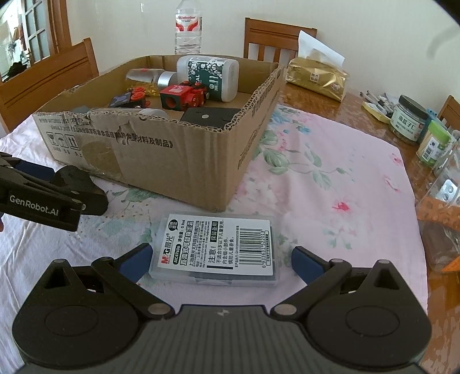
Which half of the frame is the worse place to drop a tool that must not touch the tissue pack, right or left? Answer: right
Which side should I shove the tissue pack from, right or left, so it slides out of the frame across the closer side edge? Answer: left
